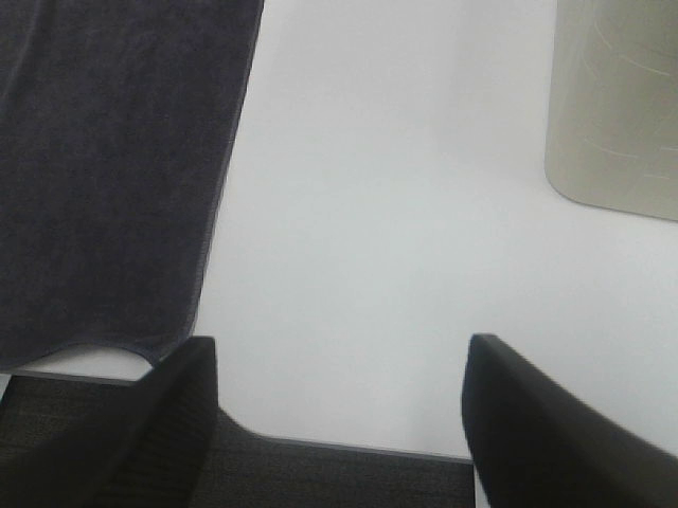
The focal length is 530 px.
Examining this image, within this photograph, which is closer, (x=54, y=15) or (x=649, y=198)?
(x=649, y=198)

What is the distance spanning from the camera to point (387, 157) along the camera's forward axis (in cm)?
41.0

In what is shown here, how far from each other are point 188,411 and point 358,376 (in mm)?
243

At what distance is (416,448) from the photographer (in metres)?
0.311

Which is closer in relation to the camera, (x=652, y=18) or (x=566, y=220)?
(x=652, y=18)

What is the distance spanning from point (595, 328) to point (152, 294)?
0.959ft

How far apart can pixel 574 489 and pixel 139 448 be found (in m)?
0.060

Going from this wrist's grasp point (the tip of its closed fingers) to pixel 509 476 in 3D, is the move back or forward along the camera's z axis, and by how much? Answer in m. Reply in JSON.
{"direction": "back", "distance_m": 0.024}

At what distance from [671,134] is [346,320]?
217 mm

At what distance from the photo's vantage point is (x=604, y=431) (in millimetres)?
79

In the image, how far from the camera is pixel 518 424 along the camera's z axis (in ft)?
0.300

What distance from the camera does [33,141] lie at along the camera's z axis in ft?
1.393

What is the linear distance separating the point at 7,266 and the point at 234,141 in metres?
0.183

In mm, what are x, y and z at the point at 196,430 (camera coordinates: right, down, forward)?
(-28, 38, 104)

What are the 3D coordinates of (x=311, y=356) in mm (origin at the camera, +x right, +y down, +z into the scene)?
(-17, 77, 338)

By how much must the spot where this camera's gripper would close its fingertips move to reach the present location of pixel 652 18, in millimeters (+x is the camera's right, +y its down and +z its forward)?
(139, -128, 117)

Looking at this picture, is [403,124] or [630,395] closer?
[630,395]

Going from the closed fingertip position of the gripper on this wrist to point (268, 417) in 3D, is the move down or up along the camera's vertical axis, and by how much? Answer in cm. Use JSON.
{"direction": "down", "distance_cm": 7.9}

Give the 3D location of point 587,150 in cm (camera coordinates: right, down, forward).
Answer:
(15.6, -5.3, 33.5)

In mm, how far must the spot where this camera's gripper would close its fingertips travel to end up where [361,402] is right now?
216

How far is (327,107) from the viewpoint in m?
0.436

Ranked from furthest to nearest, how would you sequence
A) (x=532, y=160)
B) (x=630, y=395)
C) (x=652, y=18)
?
(x=532, y=160) > (x=630, y=395) > (x=652, y=18)

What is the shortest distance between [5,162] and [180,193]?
0.143 meters

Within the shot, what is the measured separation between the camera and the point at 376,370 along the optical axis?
1.093ft

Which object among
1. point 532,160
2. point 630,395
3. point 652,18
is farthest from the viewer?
point 532,160

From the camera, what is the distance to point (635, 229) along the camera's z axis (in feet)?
1.233

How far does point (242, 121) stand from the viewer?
0.431m
